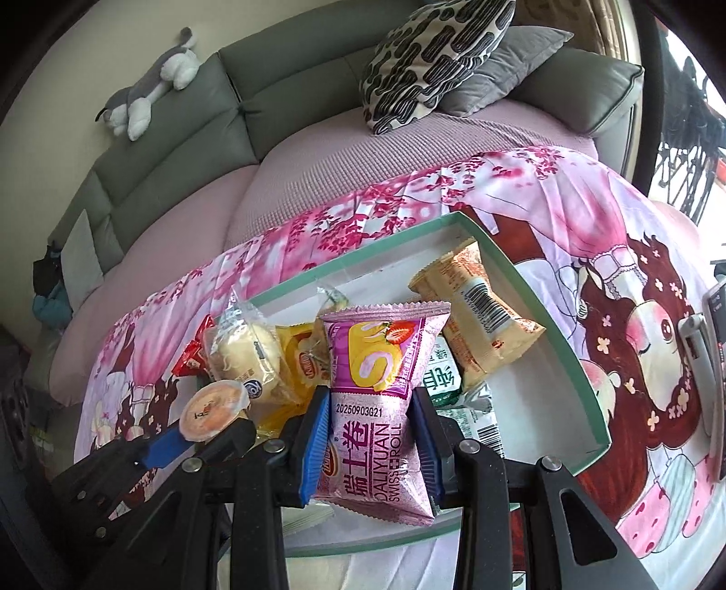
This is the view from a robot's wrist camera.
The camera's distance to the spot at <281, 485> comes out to 6.6 cm.
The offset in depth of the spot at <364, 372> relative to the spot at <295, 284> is -15.1 cm.
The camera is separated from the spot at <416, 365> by 11.2 cm.
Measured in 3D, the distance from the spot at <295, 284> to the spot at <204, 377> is 12.6 cm.
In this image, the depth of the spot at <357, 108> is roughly 64.6 cm.
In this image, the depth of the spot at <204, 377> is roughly 22.7 cm.
